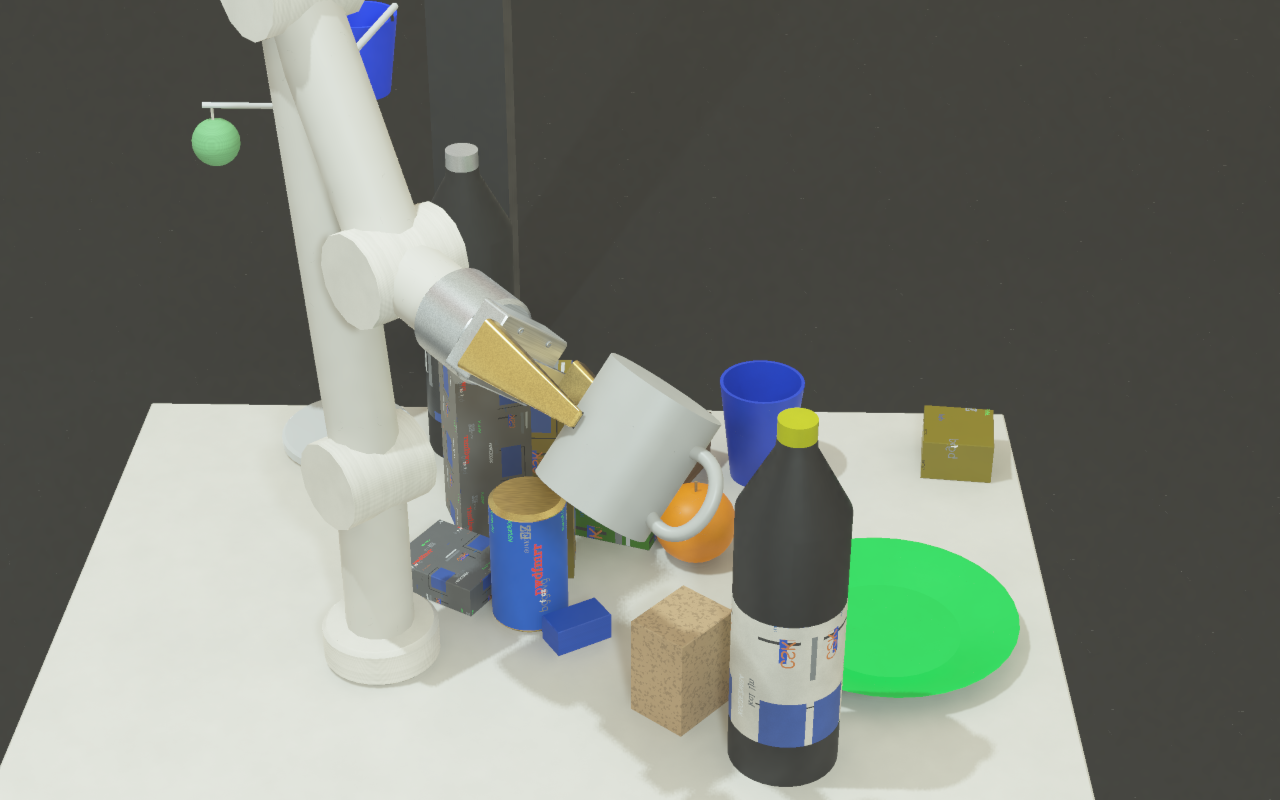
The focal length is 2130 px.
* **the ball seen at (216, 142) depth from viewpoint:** 1.9 m
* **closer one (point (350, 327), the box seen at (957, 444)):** Point (350, 327)
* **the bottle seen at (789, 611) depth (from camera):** 1.6 m
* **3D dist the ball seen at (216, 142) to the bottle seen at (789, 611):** 0.7 m
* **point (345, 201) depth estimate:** 1.5 m
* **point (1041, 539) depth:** 3.1 m
